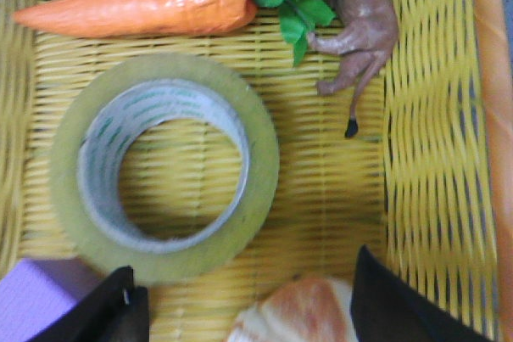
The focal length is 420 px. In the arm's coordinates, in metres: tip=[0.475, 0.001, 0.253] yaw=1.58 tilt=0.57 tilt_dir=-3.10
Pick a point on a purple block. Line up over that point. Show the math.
Purple block: pixel (17, 312)
Going straight down, the gripper lands at: (253, 282)
Offset right in the picture ≈ -0.098 m
Offset up in the picture ≈ -0.007 m
Picture right, in the arm's axes = (cos(yaw), sin(yaw)) = (cos(1.58), sin(1.58)) = (-0.009, 1.000)
Picture up, in the arm's axes = (-sin(yaw), cos(yaw)) = (-1.000, -0.009)
Move = offset right · picture right + offset up · picture up = -0.098 · (-0.009, 1.000) + (-0.007) · (-1.000, -0.009) = (0.008, -0.098) m
New position = tip + move = (0.475, 0.001) + (0.008, -0.098) = (0.483, -0.097) m
Length of the move = √(0.008² + (-0.098)²) = 0.098 m
Lined up already (within 0.02 m)? 0.098 ≥ 0.02, so no
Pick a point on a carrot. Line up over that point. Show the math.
Carrot: pixel (136, 11)
Going straight down, the gripper lands at: (253, 282)
Offset right in the picture ≈ -0.063 m
Offset up in the picture ≈ 0.152 m
Picture right, in the arm's axes = (cos(yaw), sin(yaw)) = (cos(1.58), sin(1.58)) = (-0.009, 1.000)
Picture up, in the arm's axes = (-sin(yaw), cos(yaw)) = (-1.000, -0.009)
Move = offset right · picture right + offset up · picture up = -0.063 · (-0.009, 1.000) + 0.152 · (-1.000, -0.009) = (-0.151, -0.064) m
New position = tip + move = (0.475, 0.001) + (-0.151, -0.064) = (0.324, -0.063) m
Length of the move = √((-0.151)² + (-0.064)²) = 0.164 m
Lined up already (within 0.02 m)? 0.164 ≥ 0.02, so no
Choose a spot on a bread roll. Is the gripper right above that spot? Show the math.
Bread roll: pixel (289, 338)
Going straight down, the gripper lands at: (253, 282)
Offset right in the picture ≈ 0.015 m
Offset up in the picture ≈ -0.022 m
Picture right, in the arm's axes = (cos(yaw), sin(yaw)) = (cos(1.58), sin(1.58)) = (-0.009, 1.000)
Picture up, in the arm's axes = (-sin(yaw), cos(yaw)) = (-1.000, -0.009)
Move = offset right · picture right + offset up · picture up = 0.015 · (-0.009, 1.000) + (-0.022) · (-1.000, -0.009) = (0.022, 0.015) m
New position = tip + move = (0.475, 0.001) + (0.022, 0.015) = (0.497, 0.016) m
Length of the move = √(0.022² + 0.015²) = 0.027 m
Lined up (within 0.02 m)? 0.027 ≥ 0.02, so no
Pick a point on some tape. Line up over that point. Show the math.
Tape: pixel (163, 164)
Going straight down, the gripper lands at: (253, 282)
Offset right in the picture ≈ -0.053 m
Offset up in the picture ≈ 0.071 m
Picture right, in the arm's axes = (cos(yaw), sin(yaw)) = (cos(1.58), sin(1.58)) = (-0.009, 1.000)
Picture up, in the arm's axes = (-sin(yaw), cos(yaw)) = (-1.000, -0.009)
Move = offset right · picture right + offset up · picture up = -0.053 · (-0.009, 1.000) + 0.071 · (-1.000, -0.009) = (-0.071, -0.054) m
New position = tip + move = (0.475, 0.001) + (-0.071, -0.054) = (0.404, -0.053) m
Length of the move = √((-0.071)² + (-0.054)²) = 0.089 m
Lined up already (within 0.02 m)? 0.089 ≥ 0.02, so no
